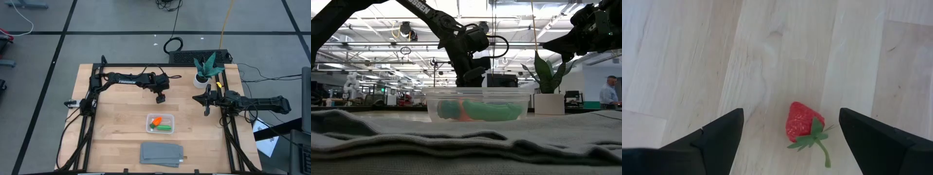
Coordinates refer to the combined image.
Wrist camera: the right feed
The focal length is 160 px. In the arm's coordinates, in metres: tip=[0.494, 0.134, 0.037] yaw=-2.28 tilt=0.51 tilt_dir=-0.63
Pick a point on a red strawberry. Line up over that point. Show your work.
Red strawberry: pixel (802, 123)
Spot straight below the gripper: (792, 116)
Offset right in the picture ≈ 0.007 m
Offset up in the picture ≈ -0.006 m
Picture right, in the arm's axes = (cos(yaw), sin(yaw)) = (cos(-2.28), sin(-2.28)) = (-0.651, -0.759)
Picture up, in the arm's axes = (-sin(yaw), cos(yaw)) = (0.759, -0.651)
Move = offset right × picture right + offset up × picture up = 0.007 × (-0.651, -0.759) + (-0.006) × (0.759, -0.651) = (-0.009, -0.001) m
Target = tip + move = (0.494, 0.134) + (-0.009, -0.001) = (0.485, 0.133) m
Distance to move = √((-0.009)² + (-0.001)²) = 0.009 m
Lined up before moving (within 0.02 m)? 0.009 < 0.02, so yes
